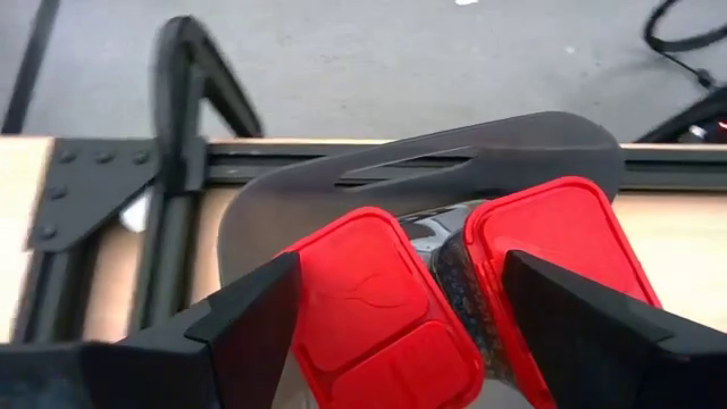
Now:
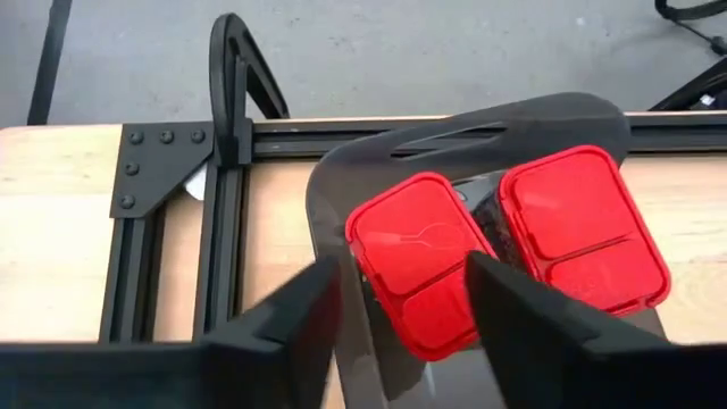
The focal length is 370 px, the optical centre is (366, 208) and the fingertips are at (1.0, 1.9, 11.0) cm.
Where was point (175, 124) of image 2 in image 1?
[115, 141]
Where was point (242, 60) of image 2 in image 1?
[199, 70]
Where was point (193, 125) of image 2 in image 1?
[137, 143]
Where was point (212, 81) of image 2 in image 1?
[157, 92]
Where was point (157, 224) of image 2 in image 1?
[86, 259]
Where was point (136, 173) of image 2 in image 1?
[62, 197]
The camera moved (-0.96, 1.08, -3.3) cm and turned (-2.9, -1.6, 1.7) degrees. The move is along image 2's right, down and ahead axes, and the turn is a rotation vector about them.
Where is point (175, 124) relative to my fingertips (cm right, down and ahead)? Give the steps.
Match in image 1: (115, 141)
Lens distortion: small
Corrected for the turn = (115, 141) rotated by (2.9, 1.6, -1.7) degrees = (125, 130)
Disparity in x = 125 - 175 = -50 px
Pixels from centre = 125 - 366 = -241 px
Depth = (focal length * move right - pixels from centre * move ahead) / disparity = (370 * (-0.96) - (-241) * (-3.3)) / (-50) = (-355.2 - 795.3) / (-50) = -1150.5 / (-50) = 23.0 cm
Right of the camera = (x - centre x) * depth / focal length = (175 - 366) * 23.0 / 370 = -11.9 cm
Down from the camera = (y - centre y) * depth / focal length = (124 - 208) * 23.0 / 370 = -5.2 cm
From the fingertips = (right, down, depth) - fingertips = (-11.9, -5.2, 23.0) - (1.0, 1.9, 11.0) = (-12.9, -7.1, 12.0) cm
Between the fingers? no
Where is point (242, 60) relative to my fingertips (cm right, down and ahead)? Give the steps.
Match in image 1: (199, 70)
Lens distortion: small
Corrected for the turn = (199, 70) rotated by (2.9, 1.6, -1.7) degrees = (204, 55)
Disparity in x = 204 - 242 = -38 px
Pixels from centre = 204 - 366 = -162 px
Depth = (focal length * move right - pixels from centre * move ahead) / disparity = (370 * (-0.96) - (-162) * (-3.3)) / (-38) = (-355.2 - 534.6) / (-38) = -889.8 / (-38) = 23.4 cm
Right of the camera = (x - centre x) * depth / focal length = (242 - 366) * 23.4 / 370 = -7.8 cm
Down from the camera = (y - centre y) * depth / focal length = (60 - 208) * 23.4 / 370 = -9.4 cm
From the fingertips = (right, down, depth) - fingertips = (-7.8, -9.4, 23.4) - (1.0, 1.9, 11.0) = (-8.8, -11.3, 12.4) cm
Between the fingers? no
